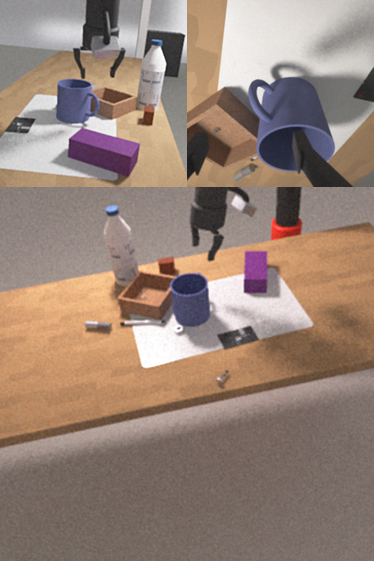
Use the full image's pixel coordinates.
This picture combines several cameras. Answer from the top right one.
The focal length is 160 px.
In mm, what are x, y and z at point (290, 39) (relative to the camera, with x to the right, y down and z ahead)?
(12, -69, 207)

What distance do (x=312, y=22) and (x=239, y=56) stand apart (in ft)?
0.336

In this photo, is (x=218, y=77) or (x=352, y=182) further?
(x=352, y=182)

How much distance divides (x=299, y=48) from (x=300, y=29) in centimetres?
2.4

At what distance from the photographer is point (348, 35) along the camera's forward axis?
0.206m

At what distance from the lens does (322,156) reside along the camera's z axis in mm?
207

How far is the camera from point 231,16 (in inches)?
7.43

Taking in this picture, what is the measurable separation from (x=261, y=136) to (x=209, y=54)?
5.26 inches

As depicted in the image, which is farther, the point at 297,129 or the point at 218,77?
the point at 297,129

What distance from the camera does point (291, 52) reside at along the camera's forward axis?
217mm

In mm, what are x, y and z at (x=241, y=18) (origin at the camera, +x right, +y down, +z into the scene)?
(-47, -90, 190)

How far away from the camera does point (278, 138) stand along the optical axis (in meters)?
0.250

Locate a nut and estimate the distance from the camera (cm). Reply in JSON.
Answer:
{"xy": [216, 128], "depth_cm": 29.3}

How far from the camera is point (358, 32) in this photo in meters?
0.205

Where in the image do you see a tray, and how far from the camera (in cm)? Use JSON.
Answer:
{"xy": [228, 136], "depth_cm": 31.3}

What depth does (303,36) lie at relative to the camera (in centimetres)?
20.6

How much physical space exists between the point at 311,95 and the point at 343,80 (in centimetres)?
6.5

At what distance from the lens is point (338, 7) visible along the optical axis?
0.188 m

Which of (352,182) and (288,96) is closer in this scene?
(288,96)

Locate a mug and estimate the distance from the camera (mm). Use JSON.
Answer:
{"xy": [288, 111], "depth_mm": 179}

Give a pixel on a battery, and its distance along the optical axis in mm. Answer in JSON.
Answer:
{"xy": [244, 172], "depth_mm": 369}
